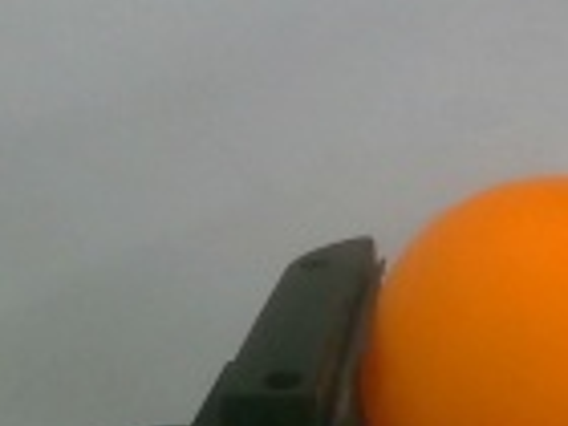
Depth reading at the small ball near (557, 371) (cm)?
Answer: Approx. 6.4 centimeters
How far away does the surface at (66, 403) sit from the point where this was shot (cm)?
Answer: Approx. 18.4 centimeters
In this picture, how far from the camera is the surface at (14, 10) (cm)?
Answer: Approx. 24.1 centimeters
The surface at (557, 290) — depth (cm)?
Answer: Approx. 6.5 centimeters
